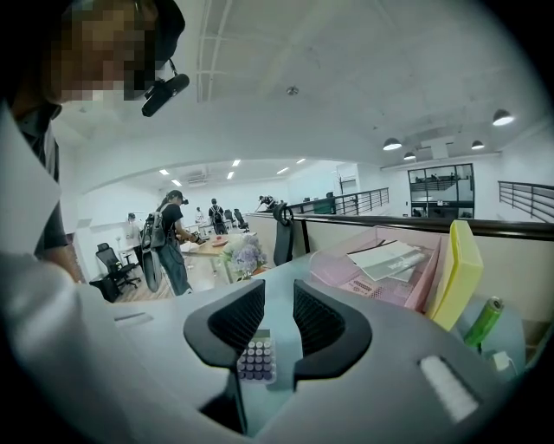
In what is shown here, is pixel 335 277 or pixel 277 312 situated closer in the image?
pixel 335 277

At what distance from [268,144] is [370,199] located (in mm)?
4859

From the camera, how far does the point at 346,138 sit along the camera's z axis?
3.511 m

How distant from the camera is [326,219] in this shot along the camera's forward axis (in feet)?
2.804

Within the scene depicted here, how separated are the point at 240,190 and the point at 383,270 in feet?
22.022

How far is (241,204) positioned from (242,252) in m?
6.314

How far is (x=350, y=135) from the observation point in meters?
3.543

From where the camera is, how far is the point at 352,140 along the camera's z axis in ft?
11.961

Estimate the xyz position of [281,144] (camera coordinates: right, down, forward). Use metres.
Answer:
(0.077, -1.659, 2.738)

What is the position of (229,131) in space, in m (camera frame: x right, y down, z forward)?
(-0.956, -1.697, 2.217)

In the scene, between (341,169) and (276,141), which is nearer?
(276,141)

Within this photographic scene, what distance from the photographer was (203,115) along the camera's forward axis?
6.354ft

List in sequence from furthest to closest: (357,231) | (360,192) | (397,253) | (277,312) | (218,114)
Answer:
(360,192)
(218,114)
(357,231)
(277,312)
(397,253)

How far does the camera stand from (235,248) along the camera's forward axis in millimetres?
482

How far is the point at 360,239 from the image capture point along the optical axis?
0.377m

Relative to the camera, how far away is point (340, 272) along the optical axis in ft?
1.081

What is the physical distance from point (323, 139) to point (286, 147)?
124.1 centimetres
